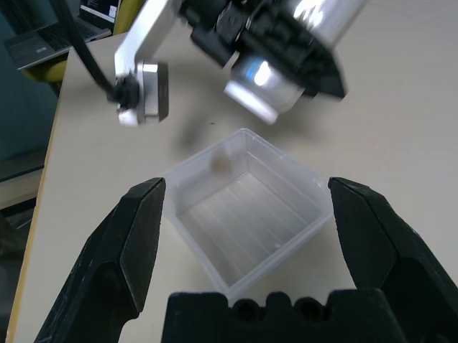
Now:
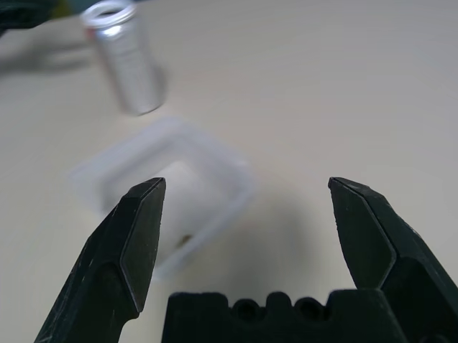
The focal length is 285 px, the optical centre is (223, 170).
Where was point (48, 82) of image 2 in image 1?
hidden
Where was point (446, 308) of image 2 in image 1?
on the gripper
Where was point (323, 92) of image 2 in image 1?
[413, 103]
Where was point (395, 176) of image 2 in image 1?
out of view
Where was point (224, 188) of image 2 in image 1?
[300, 206]
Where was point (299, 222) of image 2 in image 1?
hidden
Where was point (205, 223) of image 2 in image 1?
[279, 243]
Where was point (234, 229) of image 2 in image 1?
[310, 252]
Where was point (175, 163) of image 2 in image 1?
[248, 175]
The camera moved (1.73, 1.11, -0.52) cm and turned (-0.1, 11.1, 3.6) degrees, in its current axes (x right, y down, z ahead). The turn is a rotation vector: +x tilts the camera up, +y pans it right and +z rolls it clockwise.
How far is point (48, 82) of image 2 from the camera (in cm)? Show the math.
Match in image 1: hidden, so can't triangulate
Depth by eye ~ 43.6 cm
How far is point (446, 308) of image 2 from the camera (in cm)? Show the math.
Match in image 1: it moves with the camera, so can't triangulate
Depth by eye ~ 6.3 cm
